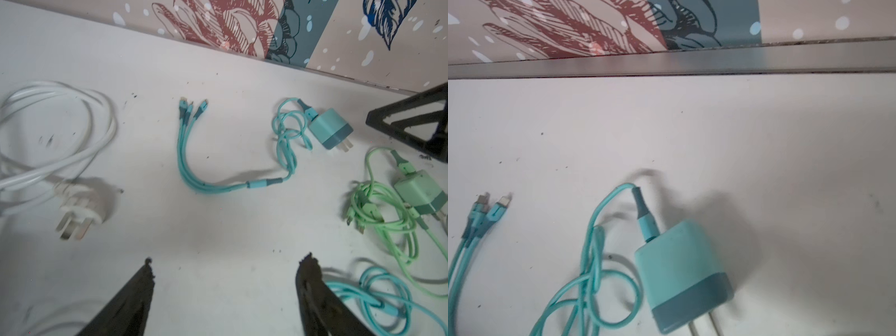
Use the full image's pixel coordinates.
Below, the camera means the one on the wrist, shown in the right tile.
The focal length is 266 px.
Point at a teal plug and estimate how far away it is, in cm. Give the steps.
Pixel: (683, 275)
Opposite edges: (641, 280), (714, 252)
Size in pixels = sqrt((714 - 641)^2 + (280 - 252)^2) = 78 px
Physical size: about 4.3 cm
Depth = focal length * physical size / size in pixels = 266 * 4.3 / 78 = 14.7 cm
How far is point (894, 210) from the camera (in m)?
0.14
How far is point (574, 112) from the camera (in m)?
0.24
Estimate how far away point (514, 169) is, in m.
0.25
